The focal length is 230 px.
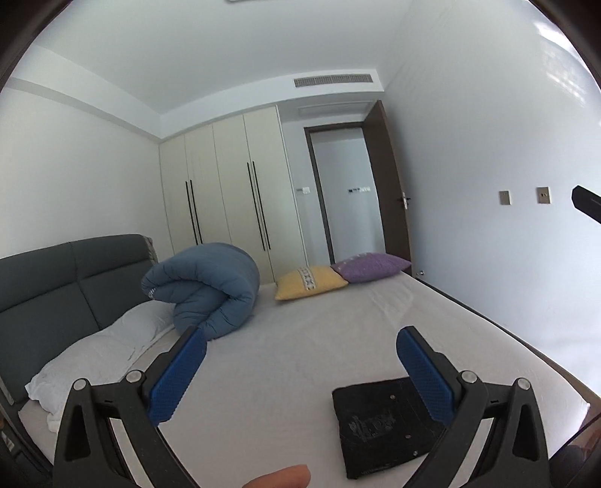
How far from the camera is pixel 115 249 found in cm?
135.1

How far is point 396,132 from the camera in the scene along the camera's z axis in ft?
7.022

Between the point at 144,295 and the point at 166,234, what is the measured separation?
106.6 centimetres

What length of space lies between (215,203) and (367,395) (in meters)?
2.371

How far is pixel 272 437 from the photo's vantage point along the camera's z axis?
39.8 centimetres

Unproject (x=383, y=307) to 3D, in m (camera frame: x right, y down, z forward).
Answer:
(0.364, 0.219, 0.957)

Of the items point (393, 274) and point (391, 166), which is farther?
point (391, 166)

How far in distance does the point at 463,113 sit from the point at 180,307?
2.151 m

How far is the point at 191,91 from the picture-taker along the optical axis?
1.823 meters

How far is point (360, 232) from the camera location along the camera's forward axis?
3.742 meters

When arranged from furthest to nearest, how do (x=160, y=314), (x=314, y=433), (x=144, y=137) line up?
(x=144, y=137) → (x=160, y=314) → (x=314, y=433)

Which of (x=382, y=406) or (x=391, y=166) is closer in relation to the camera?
(x=382, y=406)

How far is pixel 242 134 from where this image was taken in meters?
2.239

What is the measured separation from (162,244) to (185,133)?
1.330 m

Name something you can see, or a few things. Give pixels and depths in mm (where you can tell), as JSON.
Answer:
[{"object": "white bed", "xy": [301, 360], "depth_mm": 704}, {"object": "rolled blue duvet", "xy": [210, 289], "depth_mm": 1003}, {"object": "yellow cushion", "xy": [308, 281], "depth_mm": 1291}, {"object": "purple cushion", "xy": [368, 264], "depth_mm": 1284}, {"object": "grey headboard", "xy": [56, 285]}, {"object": "black pants", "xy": [379, 426], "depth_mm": 353}]

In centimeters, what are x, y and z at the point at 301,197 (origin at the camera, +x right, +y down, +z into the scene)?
(0.3, -77.9, 288.9)

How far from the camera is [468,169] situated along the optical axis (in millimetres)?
1258

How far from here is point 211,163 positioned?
7.442 feet
